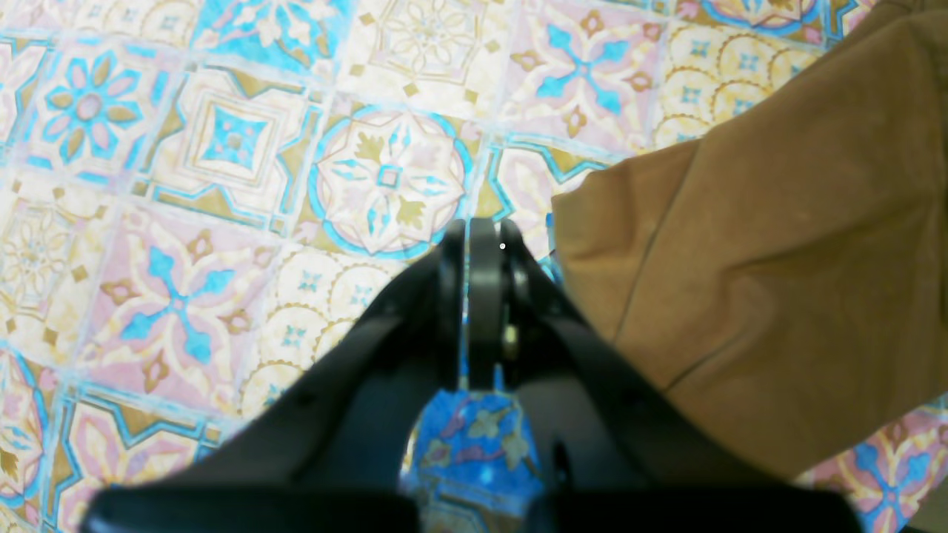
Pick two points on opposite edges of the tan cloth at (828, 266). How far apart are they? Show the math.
Physical size: about 14.7 cm
Endpoints: (740, 116), (912, 408)
Apparent size = sqrt((912 - 740)^2 + (408 - 116)^2) = 339 px
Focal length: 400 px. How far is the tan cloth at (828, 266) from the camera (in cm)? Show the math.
Depth = focal length * physical size / apparent size = 400 * 14.7 / 339 = 17.3 cm
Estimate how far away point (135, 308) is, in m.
0.204
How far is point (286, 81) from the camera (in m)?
0.227
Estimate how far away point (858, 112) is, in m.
0.172
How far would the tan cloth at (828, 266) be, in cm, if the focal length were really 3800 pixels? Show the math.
Depth = focal length * physical size / apparent size = 3800 * 14.7 / 339 = 164.8 cm
